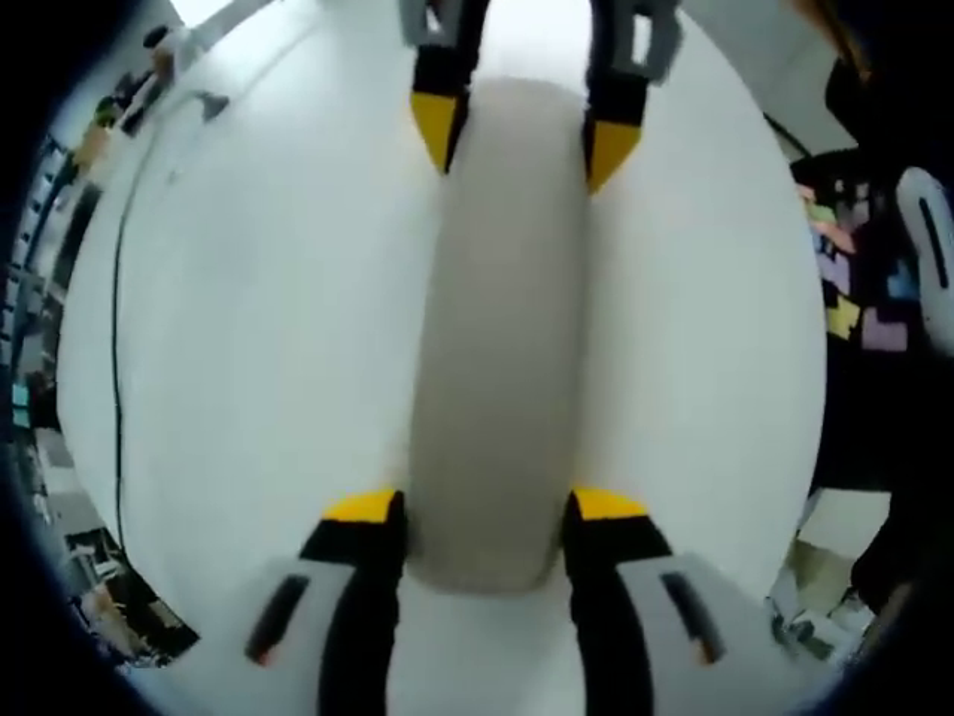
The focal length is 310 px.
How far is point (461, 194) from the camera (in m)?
0.104
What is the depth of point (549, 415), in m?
0.094
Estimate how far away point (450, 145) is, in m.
0.117
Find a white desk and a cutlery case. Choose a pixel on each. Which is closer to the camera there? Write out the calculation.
White desk: pixel (270, 327), depth ≈ 12.9 cm
Cutlery case: pixel (500, 327), depth ≈ 9.5 cm
Compare the depths: 9.5 < 12.9
Closer: cutlery case
